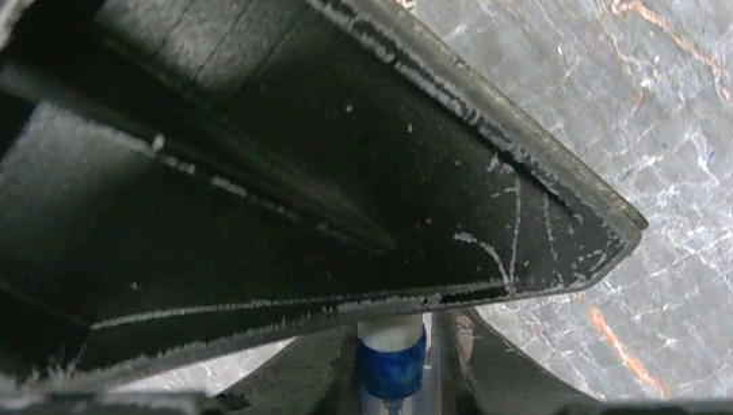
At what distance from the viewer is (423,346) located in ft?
0.338

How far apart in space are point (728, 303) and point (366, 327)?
238 mm

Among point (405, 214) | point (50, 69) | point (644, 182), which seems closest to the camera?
point (50, 69)

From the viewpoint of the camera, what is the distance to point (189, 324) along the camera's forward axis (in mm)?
82

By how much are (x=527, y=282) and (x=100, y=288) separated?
0.059 m

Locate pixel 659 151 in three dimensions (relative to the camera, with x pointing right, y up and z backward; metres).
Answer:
(0.129, 0.025, -0.250)

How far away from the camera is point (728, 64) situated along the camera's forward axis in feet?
0.732

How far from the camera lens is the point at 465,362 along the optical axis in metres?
0.087

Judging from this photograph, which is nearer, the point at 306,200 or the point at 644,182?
the point at 306,200

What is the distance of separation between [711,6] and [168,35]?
22.6cm

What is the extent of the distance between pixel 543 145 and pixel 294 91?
33 millimetres

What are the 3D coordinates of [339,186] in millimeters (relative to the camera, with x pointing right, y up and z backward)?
(-3, 3, -76)

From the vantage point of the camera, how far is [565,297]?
0.996ft

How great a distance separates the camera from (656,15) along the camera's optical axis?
0.744 ft

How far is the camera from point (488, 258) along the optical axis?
8.4 cm

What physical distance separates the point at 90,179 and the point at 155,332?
2.3 cm

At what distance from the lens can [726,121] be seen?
0.232 m

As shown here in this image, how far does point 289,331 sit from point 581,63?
210mm

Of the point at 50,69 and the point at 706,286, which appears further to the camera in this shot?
the point at 706,286

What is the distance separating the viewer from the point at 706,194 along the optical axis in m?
0.249

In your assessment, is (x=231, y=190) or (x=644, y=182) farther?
(x=644, y=182)

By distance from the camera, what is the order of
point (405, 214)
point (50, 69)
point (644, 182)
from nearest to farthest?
point (50, 69) → point (405, 214) → point (644, 182)

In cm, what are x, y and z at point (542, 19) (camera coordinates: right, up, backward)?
(7.6, 8.1, -24.7)
